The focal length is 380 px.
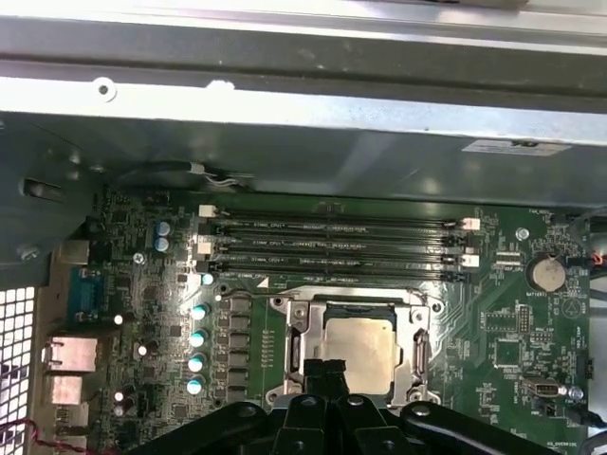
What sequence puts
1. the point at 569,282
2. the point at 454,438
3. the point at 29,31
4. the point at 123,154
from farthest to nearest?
the point at 569,282 > the point at 123,154 > the point at 454,438 > the point at 29,31

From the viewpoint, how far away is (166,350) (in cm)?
21.6

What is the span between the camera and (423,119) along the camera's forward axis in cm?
7.6

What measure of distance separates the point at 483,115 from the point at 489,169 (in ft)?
0.26

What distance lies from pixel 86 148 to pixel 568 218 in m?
0.26

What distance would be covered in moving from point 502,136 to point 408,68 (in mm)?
24

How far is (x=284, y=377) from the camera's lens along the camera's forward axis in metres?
0.21

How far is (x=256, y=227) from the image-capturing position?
220 mm

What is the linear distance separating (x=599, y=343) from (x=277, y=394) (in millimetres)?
209

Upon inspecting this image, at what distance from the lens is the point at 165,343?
0.711 ft

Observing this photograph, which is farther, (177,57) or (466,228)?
(466,228)

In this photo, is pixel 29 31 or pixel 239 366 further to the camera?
pixel 239 366

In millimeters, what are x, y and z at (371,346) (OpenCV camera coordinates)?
(40, 65, 213)

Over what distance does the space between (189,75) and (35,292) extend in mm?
162

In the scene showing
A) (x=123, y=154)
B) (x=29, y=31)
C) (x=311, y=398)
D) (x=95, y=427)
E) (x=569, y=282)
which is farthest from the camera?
(x=569, y=282)

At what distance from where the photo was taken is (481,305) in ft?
0.74

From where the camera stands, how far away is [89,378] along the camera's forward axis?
0.20 meters

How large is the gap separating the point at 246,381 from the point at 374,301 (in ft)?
0.29

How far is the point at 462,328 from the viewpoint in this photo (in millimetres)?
224

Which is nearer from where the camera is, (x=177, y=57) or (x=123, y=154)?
(x=177, y=57)

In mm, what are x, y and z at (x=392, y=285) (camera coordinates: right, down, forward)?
(54, 32, 222)

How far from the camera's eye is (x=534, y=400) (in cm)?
22.3

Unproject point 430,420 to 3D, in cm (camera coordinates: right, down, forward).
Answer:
(3.6, 5.2, 10.3)
